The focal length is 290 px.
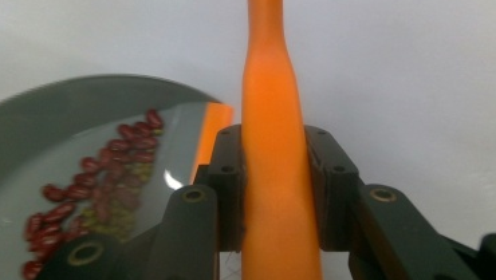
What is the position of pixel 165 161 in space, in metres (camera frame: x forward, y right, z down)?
(0.177, -0.050, 0.013)

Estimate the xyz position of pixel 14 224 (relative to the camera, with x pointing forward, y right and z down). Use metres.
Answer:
(0.158, -0.128, 0.046)

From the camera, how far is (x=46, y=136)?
0.576 feet

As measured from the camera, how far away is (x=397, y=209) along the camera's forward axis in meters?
0.07

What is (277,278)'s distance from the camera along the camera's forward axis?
72 mm

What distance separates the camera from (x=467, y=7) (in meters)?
0.22

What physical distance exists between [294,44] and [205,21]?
0.08 metres

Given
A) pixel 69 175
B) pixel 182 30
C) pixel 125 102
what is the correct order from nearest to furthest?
pixel 69 175 < pixel 125 102 < pixel 182 30

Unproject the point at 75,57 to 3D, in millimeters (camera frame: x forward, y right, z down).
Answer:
(235, -142, -69)

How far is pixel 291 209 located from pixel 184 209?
3.0 centimetres

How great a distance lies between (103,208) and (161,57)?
0.401 ft

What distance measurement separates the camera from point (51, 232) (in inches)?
5.97

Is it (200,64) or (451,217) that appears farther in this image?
(200,64)

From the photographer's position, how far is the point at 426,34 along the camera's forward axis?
0.21m

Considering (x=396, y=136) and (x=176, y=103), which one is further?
(x=176, y=103)

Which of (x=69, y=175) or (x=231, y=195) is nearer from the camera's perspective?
(x=231, y=195)

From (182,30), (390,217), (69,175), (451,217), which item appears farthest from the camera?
(182,30)

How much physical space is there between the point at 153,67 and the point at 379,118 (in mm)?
164

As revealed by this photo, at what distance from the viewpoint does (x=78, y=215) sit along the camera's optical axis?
0.16m

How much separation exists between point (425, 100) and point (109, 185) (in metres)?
0.20

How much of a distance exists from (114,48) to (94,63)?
0.066 ft

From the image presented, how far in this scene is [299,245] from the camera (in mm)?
76

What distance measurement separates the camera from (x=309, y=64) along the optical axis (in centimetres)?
20.6
